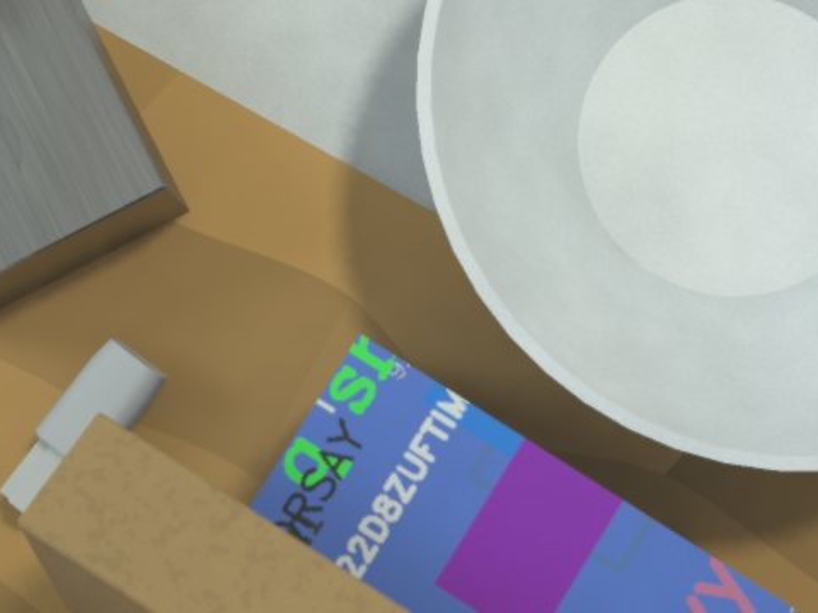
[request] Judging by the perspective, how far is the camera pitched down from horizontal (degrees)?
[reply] 85
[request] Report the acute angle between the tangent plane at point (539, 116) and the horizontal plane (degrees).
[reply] 49
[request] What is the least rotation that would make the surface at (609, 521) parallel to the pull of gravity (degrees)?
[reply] 90
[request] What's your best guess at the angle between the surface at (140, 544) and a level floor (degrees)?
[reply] 18
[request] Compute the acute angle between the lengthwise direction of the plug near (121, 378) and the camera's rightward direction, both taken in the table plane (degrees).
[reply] 53
